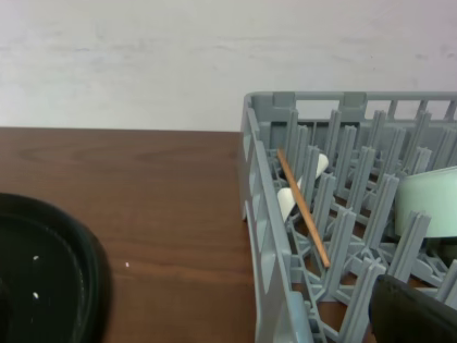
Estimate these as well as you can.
Prompt: how much to nudge the hand left or right for the chopstick
(A) 0.11 m to the left (B) 0.11 m to the right
Response: (B)

Prompt: Report the depth value at the chopstick.
(A) 2.93 m (B) 0.72 m (C) 1.46 m (D) 0.36 m
Response: (D)

